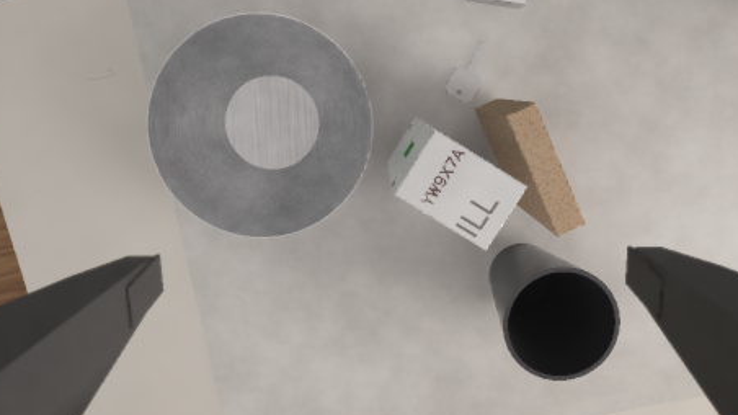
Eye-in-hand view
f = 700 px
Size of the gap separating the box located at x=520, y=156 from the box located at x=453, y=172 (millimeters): 9
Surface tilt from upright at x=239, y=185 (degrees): 41
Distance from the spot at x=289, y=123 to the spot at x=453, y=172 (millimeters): 185
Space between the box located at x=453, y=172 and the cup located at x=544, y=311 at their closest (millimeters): 42
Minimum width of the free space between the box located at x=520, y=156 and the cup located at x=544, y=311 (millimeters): 21
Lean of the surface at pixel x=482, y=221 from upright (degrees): 90
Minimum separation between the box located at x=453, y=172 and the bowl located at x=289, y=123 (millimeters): 16
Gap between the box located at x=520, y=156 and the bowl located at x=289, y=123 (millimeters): 77
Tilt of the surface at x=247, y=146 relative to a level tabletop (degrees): 0
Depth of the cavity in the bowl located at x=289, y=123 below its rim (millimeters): 60
